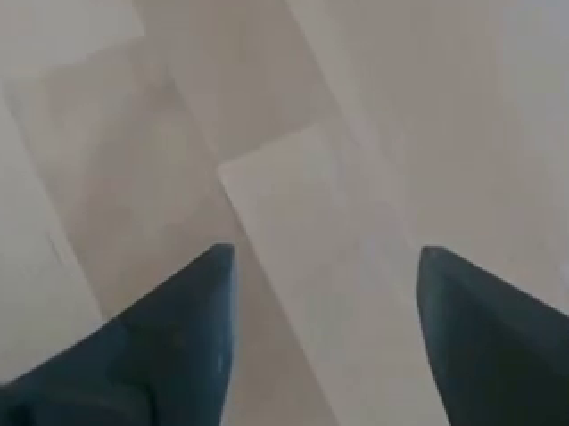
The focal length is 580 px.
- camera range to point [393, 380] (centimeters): 18.1
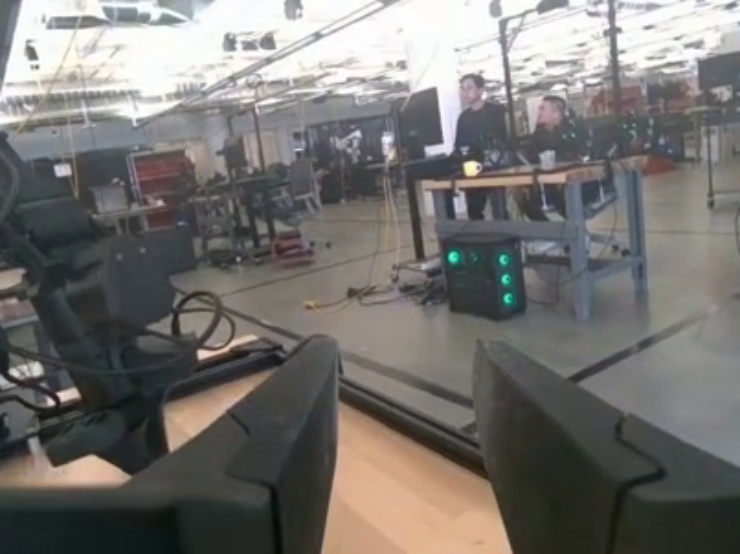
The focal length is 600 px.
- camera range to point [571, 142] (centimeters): 352.1
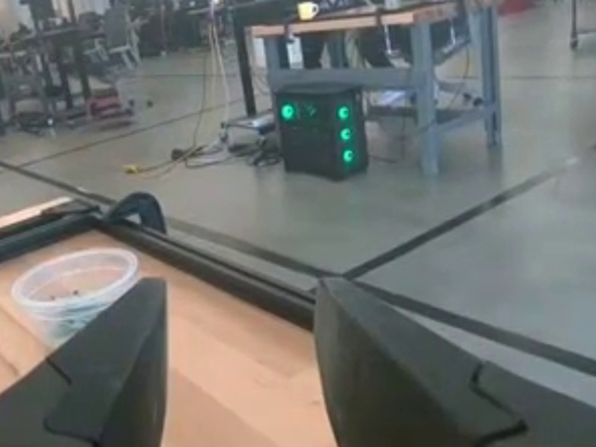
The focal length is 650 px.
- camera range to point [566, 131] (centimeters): 376.2
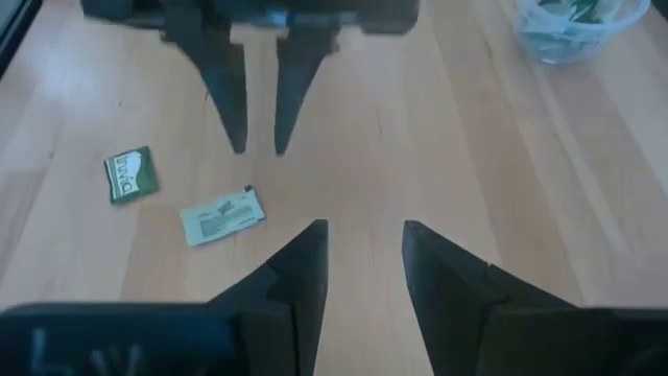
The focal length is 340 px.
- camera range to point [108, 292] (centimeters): 24.5
